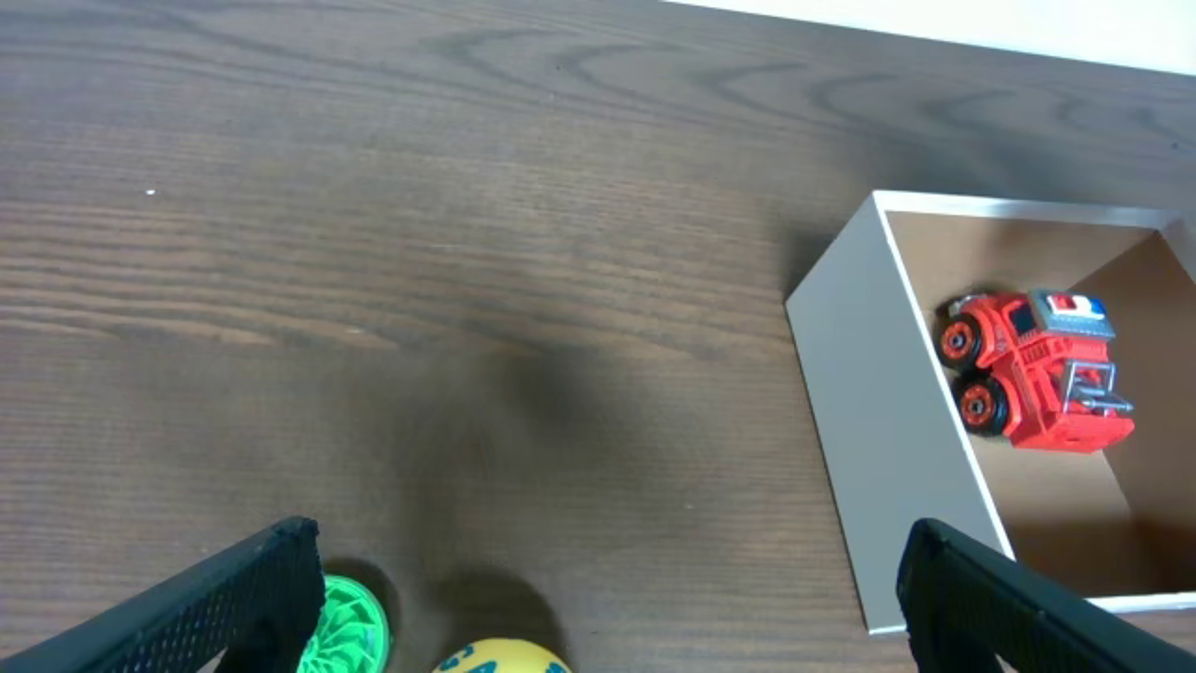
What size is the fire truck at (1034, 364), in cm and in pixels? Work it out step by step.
True span ≈ 8.2 cm
Opposite edges: (1029, 292), (1040, 447)
Apparent span = √((1040 − 1029)² + (447 − 292)²) = 155 px
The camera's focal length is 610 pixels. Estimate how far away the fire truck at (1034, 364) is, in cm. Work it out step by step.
Depth = focal length × true span / apparent span = 610 × 8.2 / 155 = 32.3 cm
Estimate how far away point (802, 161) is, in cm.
44.2
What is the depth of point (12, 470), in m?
0.258
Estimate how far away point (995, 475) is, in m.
0.336
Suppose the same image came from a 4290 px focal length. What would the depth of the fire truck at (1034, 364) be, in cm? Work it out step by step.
Depth = focal length × true span / apparent span = 4290 × 8.2 / 155 = 227.0 cm
